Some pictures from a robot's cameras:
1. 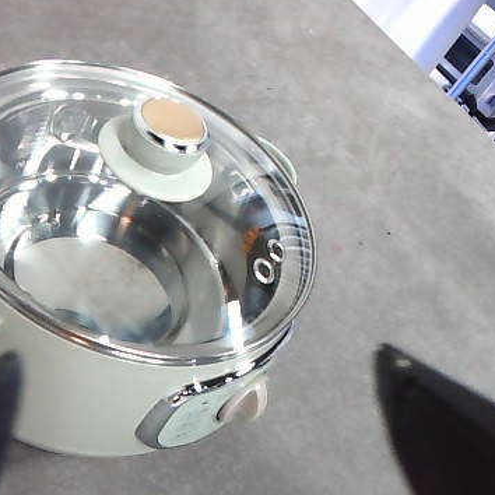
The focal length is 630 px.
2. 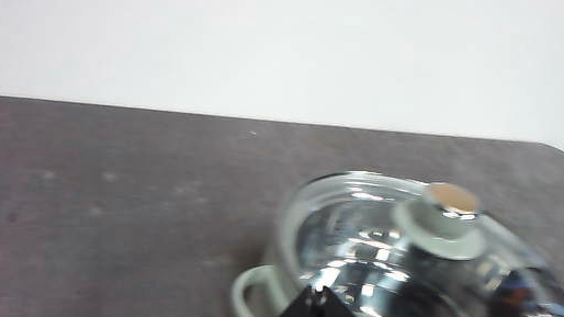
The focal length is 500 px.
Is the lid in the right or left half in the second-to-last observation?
left
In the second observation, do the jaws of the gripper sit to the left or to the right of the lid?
left
